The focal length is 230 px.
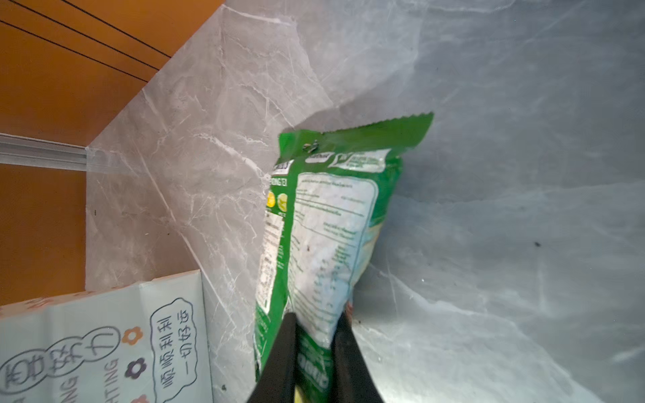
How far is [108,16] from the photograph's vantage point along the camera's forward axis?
0.250 m

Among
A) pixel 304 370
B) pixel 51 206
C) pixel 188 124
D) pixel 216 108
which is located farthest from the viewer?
pixel 51 206

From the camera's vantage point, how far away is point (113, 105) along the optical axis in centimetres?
39.4

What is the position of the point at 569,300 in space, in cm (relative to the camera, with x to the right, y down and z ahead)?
(11.2, 4.3, 9.9)

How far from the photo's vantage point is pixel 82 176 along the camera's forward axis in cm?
53.0

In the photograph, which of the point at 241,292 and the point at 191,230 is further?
the point at 191,230

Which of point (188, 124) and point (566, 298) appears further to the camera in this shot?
point (188, 124)

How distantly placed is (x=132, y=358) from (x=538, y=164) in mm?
297

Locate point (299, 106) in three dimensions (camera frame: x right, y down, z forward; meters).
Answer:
(-0.013, -0.069, 0.186)

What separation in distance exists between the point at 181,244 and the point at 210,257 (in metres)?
0.061

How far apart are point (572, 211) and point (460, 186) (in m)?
0.043

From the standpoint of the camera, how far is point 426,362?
5.04 inches

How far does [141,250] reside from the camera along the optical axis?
1.107 ft

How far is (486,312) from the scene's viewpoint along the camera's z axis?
0.115 meters

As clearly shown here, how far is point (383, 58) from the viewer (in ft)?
0.491

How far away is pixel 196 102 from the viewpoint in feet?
0.897

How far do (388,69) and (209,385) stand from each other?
310 millimetres
